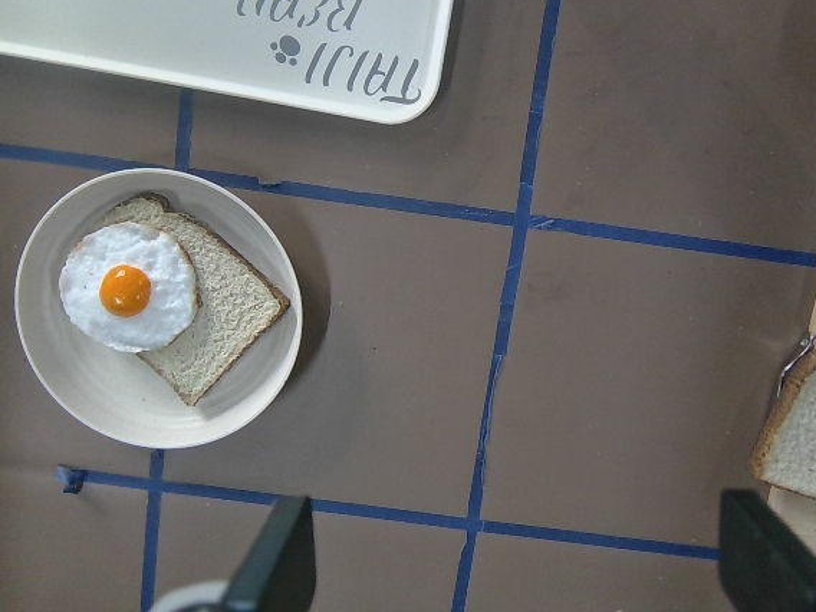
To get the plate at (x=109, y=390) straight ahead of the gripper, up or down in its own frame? Down.
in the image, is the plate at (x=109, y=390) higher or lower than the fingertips Higher.
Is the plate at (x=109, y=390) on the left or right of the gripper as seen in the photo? Left.
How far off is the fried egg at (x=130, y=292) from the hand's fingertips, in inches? 14.9 in.
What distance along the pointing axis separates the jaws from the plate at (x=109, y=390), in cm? 32.2 cm.
